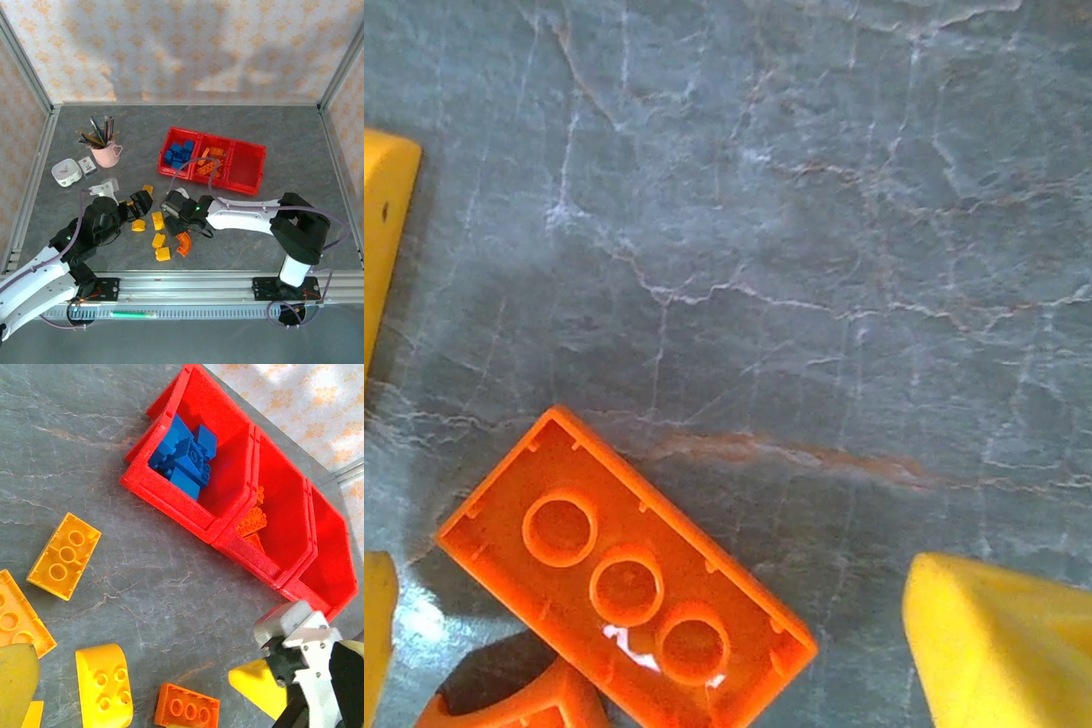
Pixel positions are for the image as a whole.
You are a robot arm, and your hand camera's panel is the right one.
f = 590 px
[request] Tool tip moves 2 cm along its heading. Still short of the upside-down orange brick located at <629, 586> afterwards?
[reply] No.
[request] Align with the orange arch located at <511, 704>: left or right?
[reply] left
